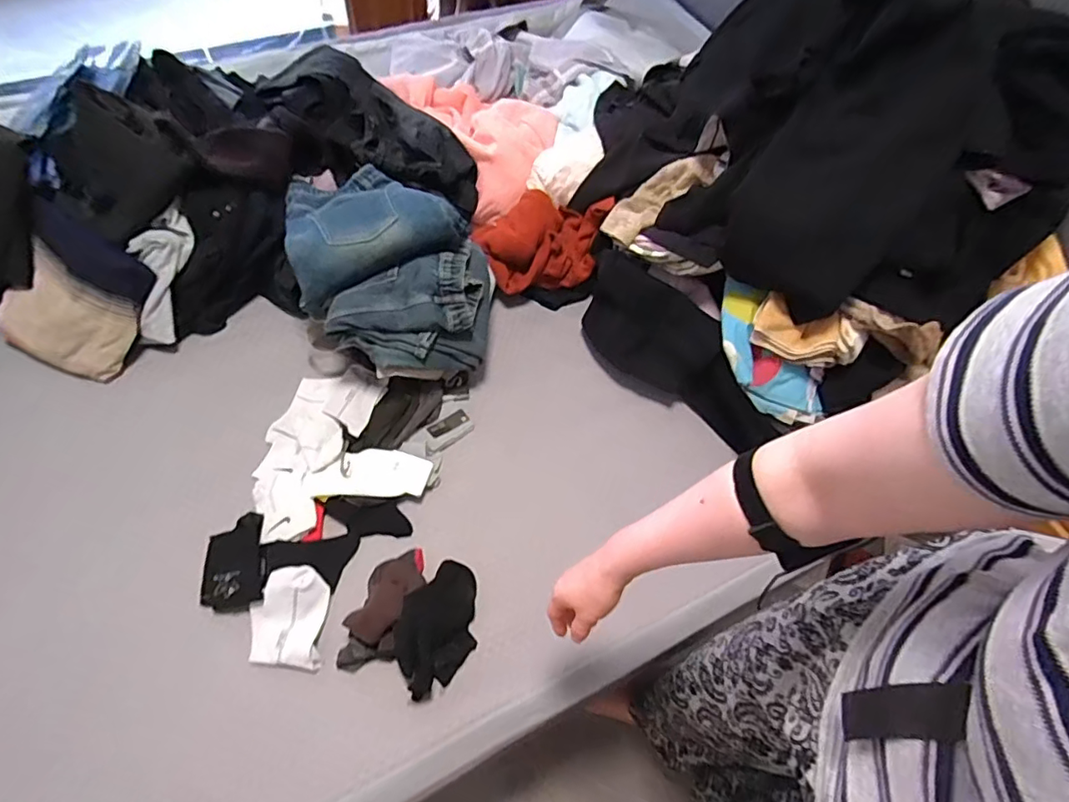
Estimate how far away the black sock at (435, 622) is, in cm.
82.1
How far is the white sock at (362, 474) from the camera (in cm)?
92.9
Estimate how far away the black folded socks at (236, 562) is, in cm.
84.4
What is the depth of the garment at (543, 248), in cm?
114.3
